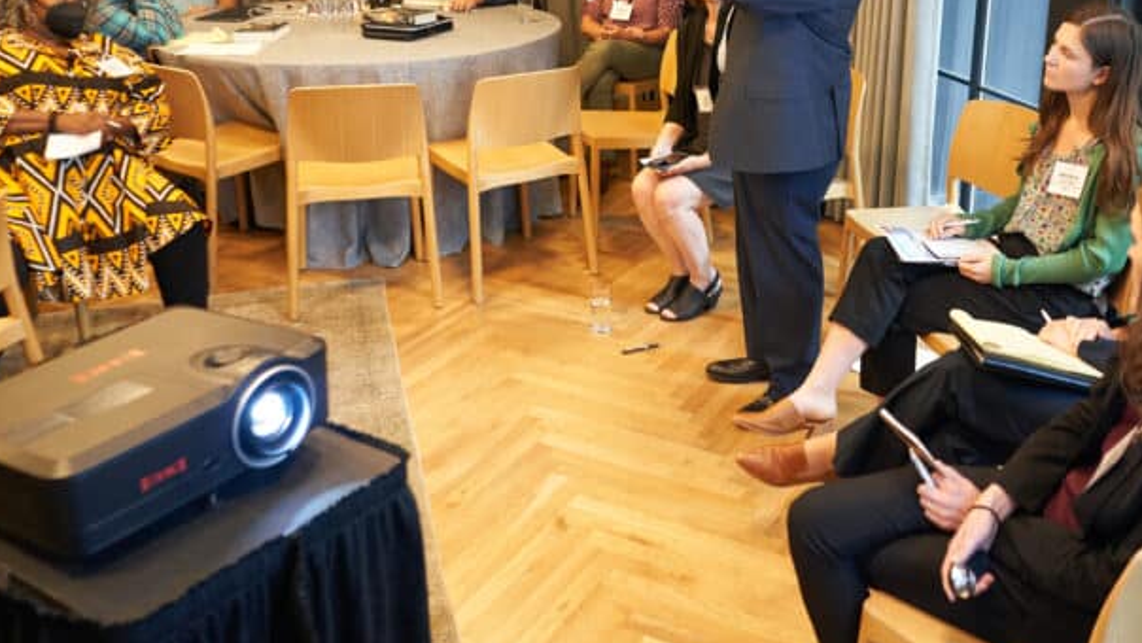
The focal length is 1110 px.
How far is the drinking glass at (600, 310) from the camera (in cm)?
378.1
